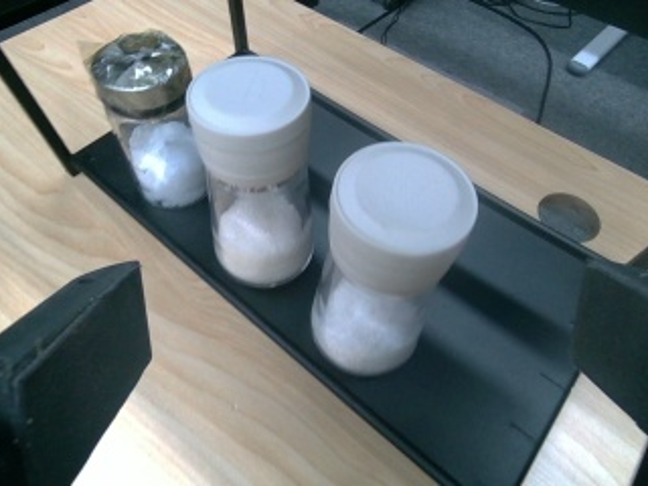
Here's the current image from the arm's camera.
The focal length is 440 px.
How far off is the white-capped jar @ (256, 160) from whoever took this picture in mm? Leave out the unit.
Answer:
212
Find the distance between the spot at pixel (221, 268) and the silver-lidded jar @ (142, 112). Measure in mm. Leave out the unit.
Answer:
121
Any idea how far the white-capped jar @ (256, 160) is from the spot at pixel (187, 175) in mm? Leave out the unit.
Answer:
138
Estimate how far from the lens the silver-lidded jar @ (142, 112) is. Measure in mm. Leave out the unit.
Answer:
271
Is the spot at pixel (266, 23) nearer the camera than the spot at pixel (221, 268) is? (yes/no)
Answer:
no
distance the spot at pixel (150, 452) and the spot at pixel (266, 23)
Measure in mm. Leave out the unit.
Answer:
476
